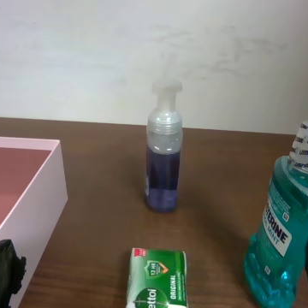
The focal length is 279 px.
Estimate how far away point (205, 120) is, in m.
0.624
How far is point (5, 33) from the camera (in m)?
0.559
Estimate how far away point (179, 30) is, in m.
0.543
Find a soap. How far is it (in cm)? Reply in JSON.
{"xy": [158, 278], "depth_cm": 24.7}
